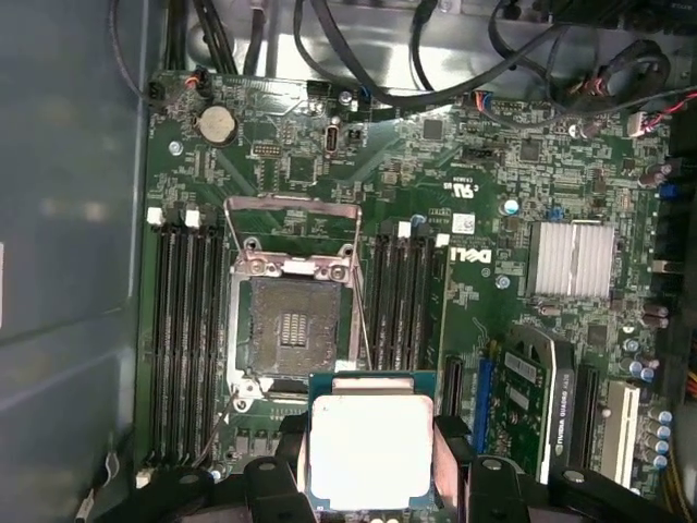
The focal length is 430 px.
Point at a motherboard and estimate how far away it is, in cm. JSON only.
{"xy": [332, 231], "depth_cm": 25.2}
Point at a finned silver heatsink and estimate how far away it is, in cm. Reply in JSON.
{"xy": [572, 255], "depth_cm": 24.7}
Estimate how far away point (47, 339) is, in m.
0.174
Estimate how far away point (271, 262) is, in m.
0.242
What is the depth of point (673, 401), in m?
0.255
